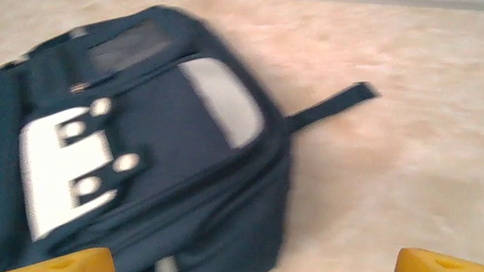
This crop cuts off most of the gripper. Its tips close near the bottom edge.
Sideways, where's the dark strap seen at (331, 104) compared to the fingertips? [cm] Use signs: + is right.
8.9

Sideways, where's the backpack seen at (139, 165) compared to the fingertips? [cm] Use signs: + is right.
-8.4

remaining end effector advance to the backpack seen at (139, 165)? [cm]
13.7

How far must you still advance to be level with the dark strap seen at (331, 104)? [cm]
28.1

